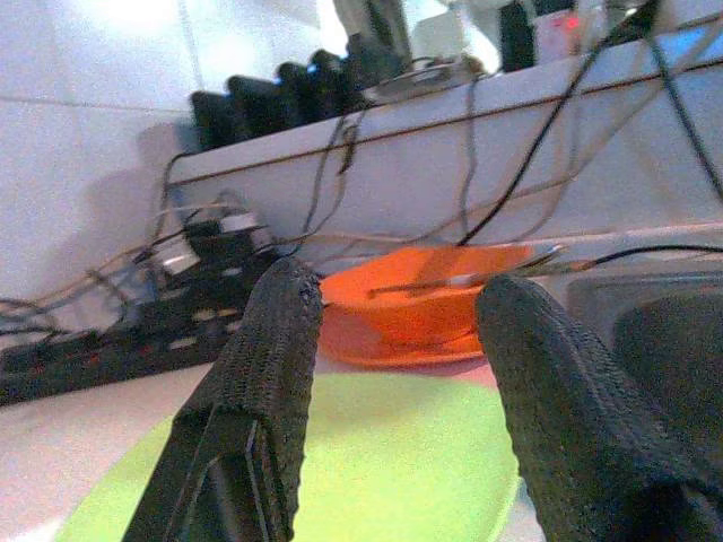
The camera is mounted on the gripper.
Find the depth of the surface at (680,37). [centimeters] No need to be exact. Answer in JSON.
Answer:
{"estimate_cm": 43}
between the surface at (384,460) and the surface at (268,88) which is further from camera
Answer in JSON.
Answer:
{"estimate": "surface at (268,88)"}
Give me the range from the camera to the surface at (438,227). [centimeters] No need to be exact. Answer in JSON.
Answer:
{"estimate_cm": 59}
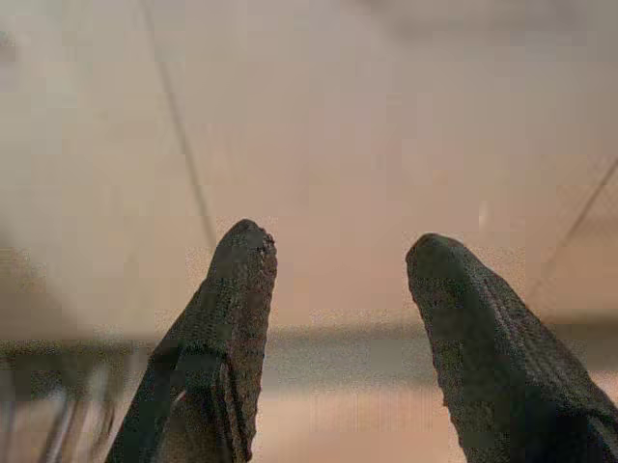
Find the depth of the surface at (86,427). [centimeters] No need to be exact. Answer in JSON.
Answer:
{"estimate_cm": 80}
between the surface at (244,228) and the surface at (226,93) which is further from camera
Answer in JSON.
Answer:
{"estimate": "surface at (226,93)"}
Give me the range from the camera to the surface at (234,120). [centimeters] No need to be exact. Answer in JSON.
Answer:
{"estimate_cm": 45}
